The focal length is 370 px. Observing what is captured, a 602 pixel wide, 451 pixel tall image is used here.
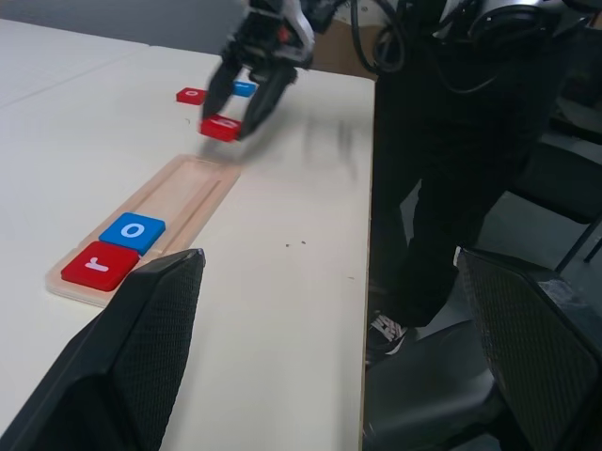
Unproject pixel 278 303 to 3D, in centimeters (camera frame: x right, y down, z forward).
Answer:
(-1.3, 4.4, 21.3)

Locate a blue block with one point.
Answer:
(245, 89)

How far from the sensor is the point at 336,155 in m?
0.37

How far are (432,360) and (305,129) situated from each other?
270mm

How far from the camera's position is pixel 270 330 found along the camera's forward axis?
199 millimetres

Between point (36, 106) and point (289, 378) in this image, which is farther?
point (36, 106)

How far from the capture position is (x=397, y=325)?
983 millimetres

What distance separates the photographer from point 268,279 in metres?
0.23

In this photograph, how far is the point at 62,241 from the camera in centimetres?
23.2

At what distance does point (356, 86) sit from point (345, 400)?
488mm

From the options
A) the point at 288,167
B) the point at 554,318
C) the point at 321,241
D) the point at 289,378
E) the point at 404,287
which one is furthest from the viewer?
the point at 404,287

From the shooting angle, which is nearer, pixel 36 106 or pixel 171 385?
pixel 171 385

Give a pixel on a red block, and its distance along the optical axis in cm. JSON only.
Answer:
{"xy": [192, 95], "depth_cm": 43.6}

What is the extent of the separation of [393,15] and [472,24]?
6.8 cm

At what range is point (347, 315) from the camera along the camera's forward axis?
21.4 cm

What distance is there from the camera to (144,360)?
6.6 centimetres

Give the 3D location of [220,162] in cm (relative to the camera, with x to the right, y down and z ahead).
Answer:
(-7.3, -5.9, 33.4)

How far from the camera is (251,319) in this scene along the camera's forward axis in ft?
0.67

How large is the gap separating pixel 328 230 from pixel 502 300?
0.20 metres
